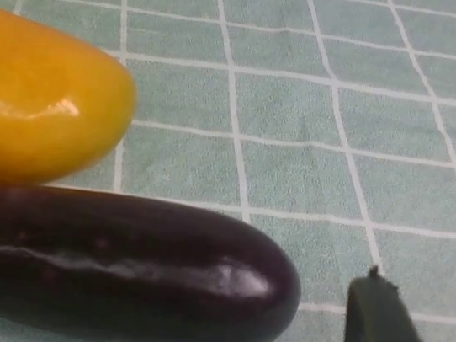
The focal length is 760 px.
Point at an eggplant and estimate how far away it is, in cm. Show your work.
Pixel: (45, 262)
Opposite edges: (46, 329), (71, 189)
Span in pixels = sqrt((71 - 46)**2 + (329 - 189)**2) = 142 px
Real span ~ 3.9 cm
Distance = focal length * real span / span in pixels = 760 * 3.9 / 142 = 20.9 cm
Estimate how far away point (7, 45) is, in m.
0.24
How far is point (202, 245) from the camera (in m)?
0.21
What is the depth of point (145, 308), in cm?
19.9
